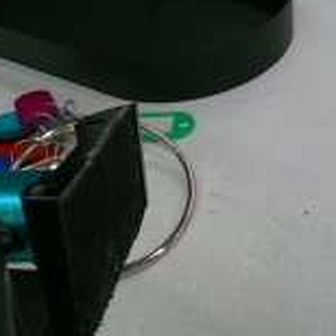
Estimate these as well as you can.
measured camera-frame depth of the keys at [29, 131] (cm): 27.0
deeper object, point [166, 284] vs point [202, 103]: point [202, 103]
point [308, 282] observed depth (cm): 17.9
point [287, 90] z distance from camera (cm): 26.9
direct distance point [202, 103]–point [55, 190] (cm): 20.5
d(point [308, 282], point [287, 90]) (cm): 12.8
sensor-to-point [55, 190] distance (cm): 7.9
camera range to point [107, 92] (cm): 29.9
